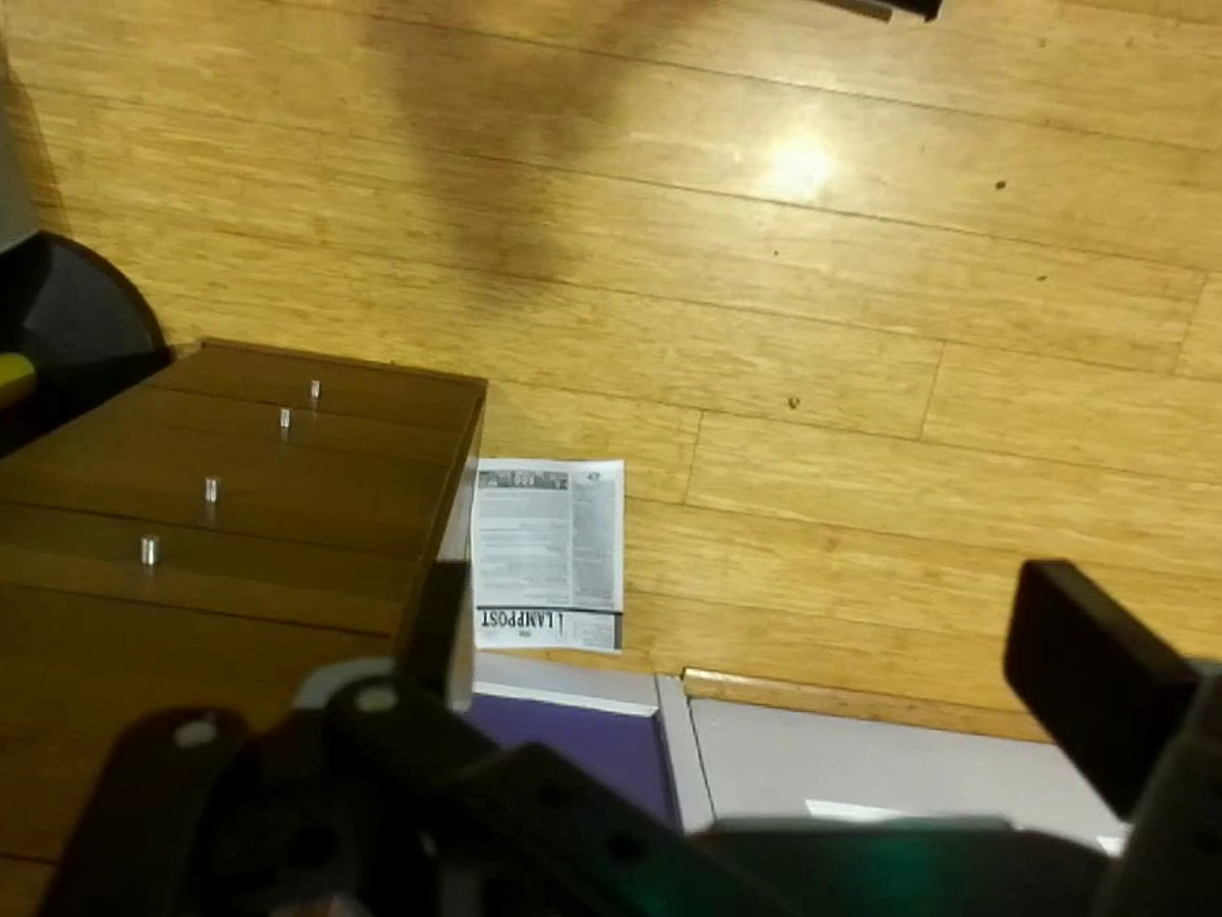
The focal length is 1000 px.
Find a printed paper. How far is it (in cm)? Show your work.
Location: (547, 553)
Endpoints: (546, 648), (548, 459)
Size in pixels = √((548 - 546)² + (648 - 459)²) = 189 px
Real size ≈ 28.0 cm
Distance = focal length · real size / size in pixels = 1000 · 28.0 / 189 = 148.1 cm
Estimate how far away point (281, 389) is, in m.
1.133
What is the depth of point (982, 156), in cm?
123.5
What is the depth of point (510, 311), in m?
1.301
